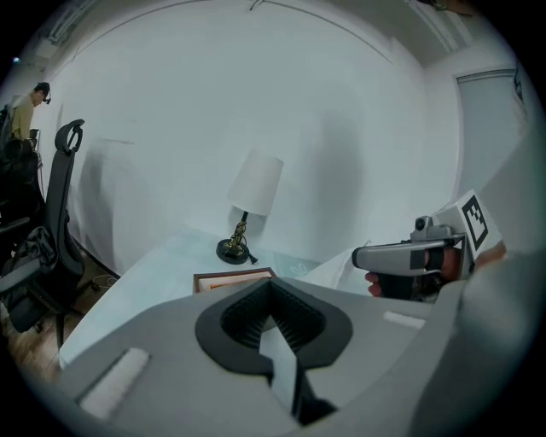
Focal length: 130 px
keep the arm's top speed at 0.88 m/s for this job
### The box located at [233, 280] — depth (cm)? Reply in plain English.
In this image, the depth of the box located at [233, 280] is roughly 26.9 cm.

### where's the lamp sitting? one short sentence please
the lamp is on the table, just behind the brown-edged tray or frame.

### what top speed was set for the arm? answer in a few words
0.88 m/s

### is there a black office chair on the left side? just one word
yes

### Can you tell how far the spot at [214, 215] is from the camera (cm)? Reply in plain English.
The distance between the lens and the spot at [214, 215] is 52.8 cm.

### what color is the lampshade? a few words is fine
it's white

